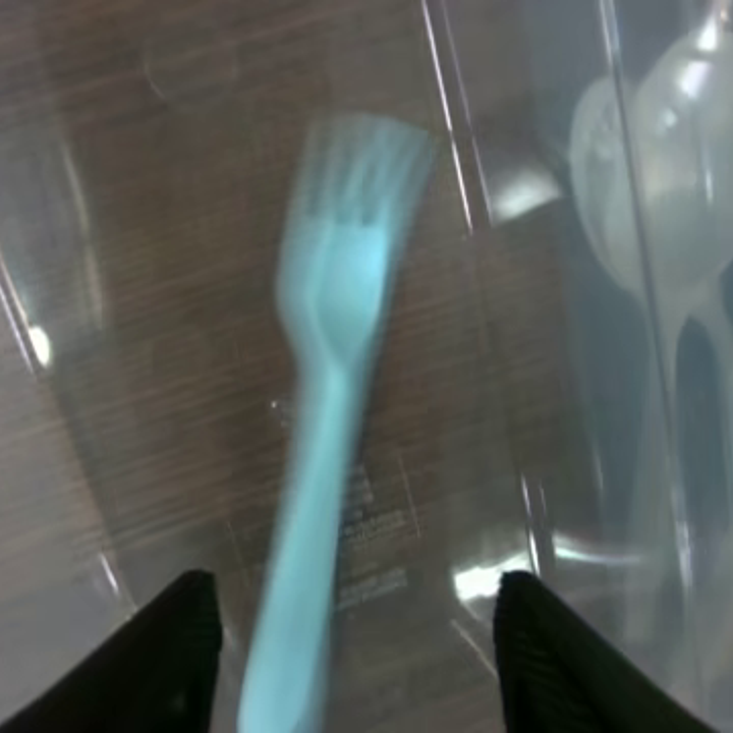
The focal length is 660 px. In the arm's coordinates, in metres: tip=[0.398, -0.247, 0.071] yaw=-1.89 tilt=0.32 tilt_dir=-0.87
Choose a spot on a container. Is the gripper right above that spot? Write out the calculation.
Container: pixel (3, 163)
Going straight down, the gripper lands at: (308, 441)
Error right in the image ~ -0.068 m
Error up in the image ~ 0.067 m
Image right, in the arm's axes = (cos(yaw), sin(yaw)) = (cos(-1.89), sin(-1.89)) = (-0.314, -0.949)
Image up, in the arm's axes = (-sin(yaw), cos(yaw)) = (0.949, -0.314)
Move = error right * image right + error up * image up = -0.068 * (-0.314, -0.949) + 0.067 * (0.949, -0.314) = (0.085, 0.043) m
New position = tip + move = (0.398, -0.247) + (0.085, 0.043) = (0.483, -0.204) m
Length of the move = sqrt(0.085**2 + 0.043**2) = 0.095 m
Lined up (within 0.02 m)? 0.095 >= 0.02, so no
